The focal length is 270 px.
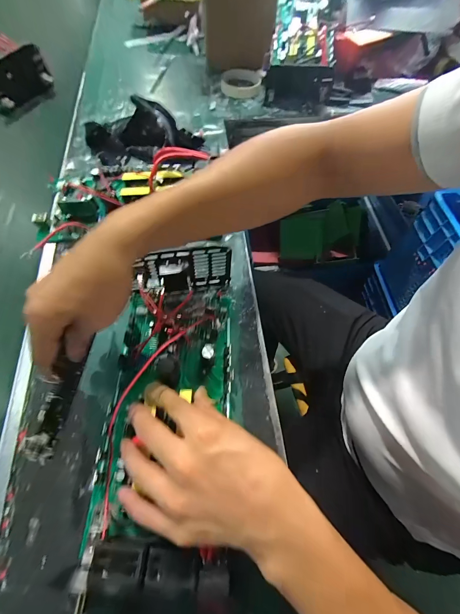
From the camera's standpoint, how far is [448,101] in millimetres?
194

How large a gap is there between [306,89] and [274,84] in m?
0.070

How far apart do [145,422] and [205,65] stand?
75.8 centimetres

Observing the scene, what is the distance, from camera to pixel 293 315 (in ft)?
1.886

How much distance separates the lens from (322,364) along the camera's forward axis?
1.666ft

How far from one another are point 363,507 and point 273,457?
328 millimetres

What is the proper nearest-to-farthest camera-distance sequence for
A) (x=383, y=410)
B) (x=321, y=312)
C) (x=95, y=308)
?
(x=95, y=308) < (x=383, y=410) < (x=321, y=312)

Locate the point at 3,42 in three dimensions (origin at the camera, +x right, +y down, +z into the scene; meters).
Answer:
(-0.422, -0.493, 0.499)

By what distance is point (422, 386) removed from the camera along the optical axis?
28.5 cm

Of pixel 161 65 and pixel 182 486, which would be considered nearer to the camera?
pixel 182 486

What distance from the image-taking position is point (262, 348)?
336 mm

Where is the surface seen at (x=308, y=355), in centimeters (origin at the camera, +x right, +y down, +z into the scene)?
(15.5, 9.5, 52.7)

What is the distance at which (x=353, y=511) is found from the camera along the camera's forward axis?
16.07 inches

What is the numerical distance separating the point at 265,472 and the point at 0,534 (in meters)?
0.256

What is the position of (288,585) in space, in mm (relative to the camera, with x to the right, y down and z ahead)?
(38, 182, 175)

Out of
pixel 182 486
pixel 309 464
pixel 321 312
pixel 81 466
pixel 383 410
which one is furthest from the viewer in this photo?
pixel 321 312

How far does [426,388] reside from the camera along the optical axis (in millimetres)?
282

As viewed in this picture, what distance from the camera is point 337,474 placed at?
0.427 metres

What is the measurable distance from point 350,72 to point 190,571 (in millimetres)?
926

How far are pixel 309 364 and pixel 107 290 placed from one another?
414 mm

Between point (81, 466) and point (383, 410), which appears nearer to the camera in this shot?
point (81, 466)

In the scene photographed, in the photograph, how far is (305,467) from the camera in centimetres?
43.7

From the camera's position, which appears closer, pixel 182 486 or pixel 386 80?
pixel 182 486
